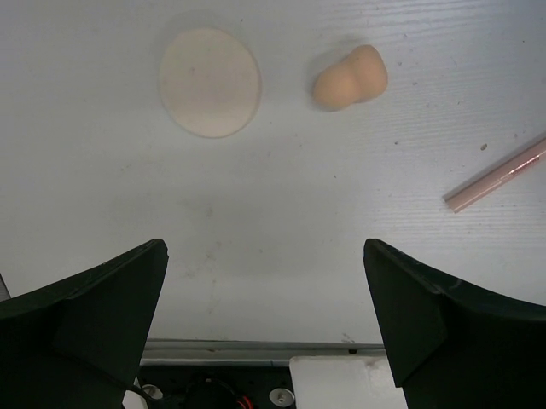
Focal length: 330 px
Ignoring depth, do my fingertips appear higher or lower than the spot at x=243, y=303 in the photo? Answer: The fingertips are higher in the photo.
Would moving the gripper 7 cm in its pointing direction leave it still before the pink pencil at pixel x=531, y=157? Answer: Yes.
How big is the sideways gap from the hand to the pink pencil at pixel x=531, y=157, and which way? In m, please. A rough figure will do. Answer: 0.22 m to the right to line up with the pink pencil at pixel x=531, y=157.
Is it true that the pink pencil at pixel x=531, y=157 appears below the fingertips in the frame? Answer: No.
